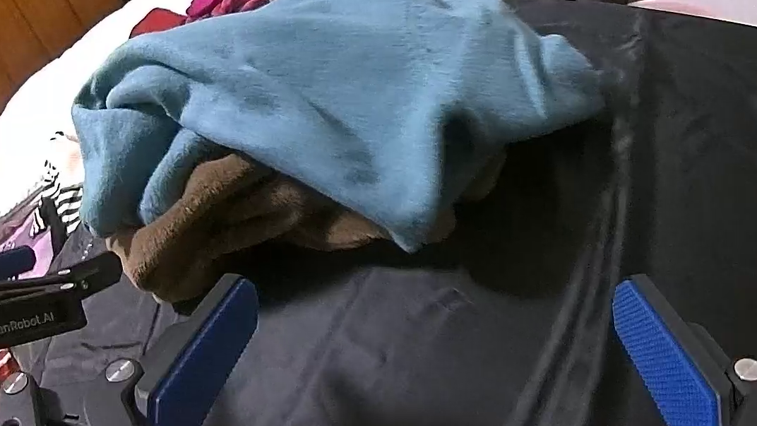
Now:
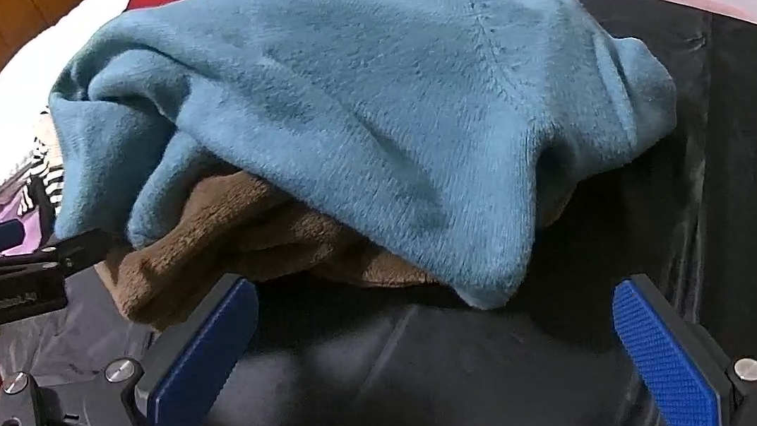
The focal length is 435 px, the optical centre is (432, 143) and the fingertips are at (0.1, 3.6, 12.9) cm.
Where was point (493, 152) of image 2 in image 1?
[414, 127]
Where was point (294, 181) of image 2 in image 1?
[261, 156]
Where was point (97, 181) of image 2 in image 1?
[115, 171]
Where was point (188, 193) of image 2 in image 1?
[188, 176]
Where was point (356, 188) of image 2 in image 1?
[307, 159]
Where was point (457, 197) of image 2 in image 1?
[387, 161]
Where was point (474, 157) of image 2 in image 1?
[400, 131]
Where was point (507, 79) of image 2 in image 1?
[429, 72]
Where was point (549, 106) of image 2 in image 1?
[456, 88]
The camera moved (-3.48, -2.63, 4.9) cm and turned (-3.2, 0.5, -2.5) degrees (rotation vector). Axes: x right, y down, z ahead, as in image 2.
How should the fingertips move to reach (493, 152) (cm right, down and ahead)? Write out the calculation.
Same point in image 1: (414, 127)
Lens distortion: small
Without the rotation = (414, 127) rotated by (3.2, -0.5, 2.5) degrees = (411, 102)
Parallax in x = 411 − 493 = -82 px
Pixels from centre = 411 − 432 = -21 px
Depth = (focal length × move right − pixels from centre × move ahead) ÷ parallax = (435 × (-3.48) − (-21) × 4.9) ÷ (-82) = (-1513.8 − (-102.9)) ÷ (-82) = -1410.9 ÷ (-82) = 17.2 cm
Right of the camera = (x − centre x) × depth ÷ focal length = (493 − 432) × 17.2 ÷ 435 = 2.4 cm
Down from the camera = (y − centre y) × depth ÷ focal length = (152 − 143) × 17.2 ÷ 435 = 0.4 cm
Offset = (right, down, depth) − fingertips = (2.4, 0.4, 17.2) − (0.1, 3.6, 12.9) = (2.3, -3.2, 4.3) cm
Would closing now pinch that exact spot? no
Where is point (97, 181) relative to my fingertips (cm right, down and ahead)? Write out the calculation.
Same point in image 1: (115, 171)
Lens distortion: too large to triangulate
Depth ≈ 18.0 cm
Right of the camera ≈ -17.8 cm
Down from the camera ≈ 2.0 cm
Offset = (right, down, depth) − fingertips = (-17.8, 2.0, 18.0) − (0.1, 3.6, 12.9) = (-17.9, -1.6, 5.1) cm
Would closing now pinch that exact spot? no
